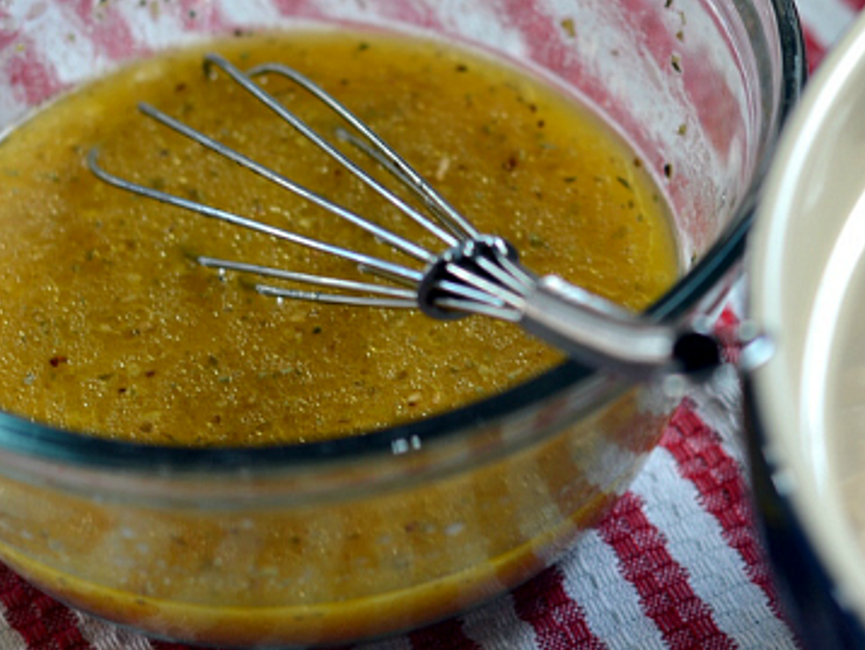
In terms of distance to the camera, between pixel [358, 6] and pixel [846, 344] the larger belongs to pixel [358, 6].
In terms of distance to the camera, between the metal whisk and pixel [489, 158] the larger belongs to pixel [489, 158].
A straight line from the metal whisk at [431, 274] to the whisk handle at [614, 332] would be 2.7 in long.
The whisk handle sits 16.1 in from the camera.
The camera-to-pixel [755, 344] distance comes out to 15.7 in.
